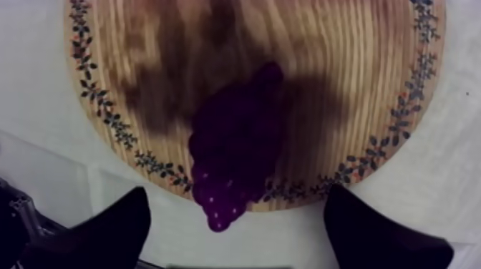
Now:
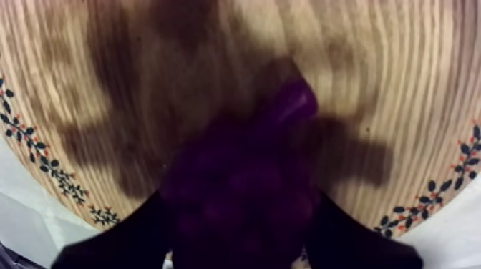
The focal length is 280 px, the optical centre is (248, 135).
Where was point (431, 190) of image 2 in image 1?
[374, 144]
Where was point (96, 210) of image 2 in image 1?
[140, 154]
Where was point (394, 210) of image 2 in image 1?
[347, 159]
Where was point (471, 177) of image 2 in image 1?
[405, 137]
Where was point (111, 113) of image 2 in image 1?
[165, 83]
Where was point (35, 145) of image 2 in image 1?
[104, 103]
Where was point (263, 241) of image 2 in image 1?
[251, 144]
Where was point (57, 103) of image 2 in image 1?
[128, 75]
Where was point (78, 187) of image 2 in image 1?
[130, 135]
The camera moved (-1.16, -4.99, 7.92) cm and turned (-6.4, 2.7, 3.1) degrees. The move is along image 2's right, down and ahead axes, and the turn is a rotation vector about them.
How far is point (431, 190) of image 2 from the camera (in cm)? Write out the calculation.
Match in image 1: (374, 144)
Lens distortion: too large to triangulate
Depth by eye ≈ 12.4 cm
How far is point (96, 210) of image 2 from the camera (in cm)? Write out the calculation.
Match in image 1: (140, 154)
Lens distortion: too large to triangulate
Depth by eye ≈ 15.0 cm
